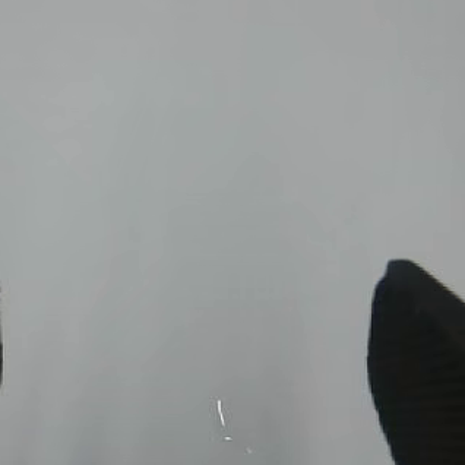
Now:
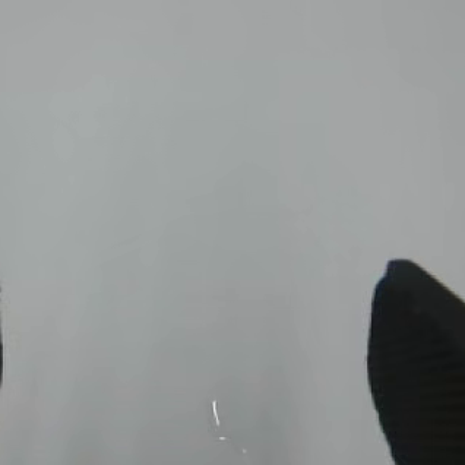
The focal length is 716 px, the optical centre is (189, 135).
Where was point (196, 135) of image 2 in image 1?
[199, 135]
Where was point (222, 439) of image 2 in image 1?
[227, 439]
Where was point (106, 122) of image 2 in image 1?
[109, 122]
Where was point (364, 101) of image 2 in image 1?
[367, 101]
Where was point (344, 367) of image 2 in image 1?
[347, 368]
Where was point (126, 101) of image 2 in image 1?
[129, 102]
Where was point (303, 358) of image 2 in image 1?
[306, 359]
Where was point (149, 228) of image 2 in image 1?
[152, 229]
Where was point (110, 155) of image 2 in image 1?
[113, 156]
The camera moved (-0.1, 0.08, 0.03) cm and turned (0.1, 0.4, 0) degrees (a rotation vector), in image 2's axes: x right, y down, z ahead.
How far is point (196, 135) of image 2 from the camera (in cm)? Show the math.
In image 1: (199, 135)
Lens distortion: small
With the camera's turn undone = (199, 135) rotated by (-0.1, -0.4, 0) degrees = (194, 136)
Shift in x = 194 − 196 = -2 px, too small to triangulate
Estimated depth ≈ 42.3 cm
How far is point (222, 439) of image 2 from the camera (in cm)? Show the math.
In image 1: (227, 439)
Lens distortion: small
With the camera's turn undone = (227, 439) rotated by (-0.1, -0.4, 0) degrees = (222, 440)
Shift in y = 440 − 439 = 1 px, too small to triangulate
Estimated depth ≈ 31.7 cm
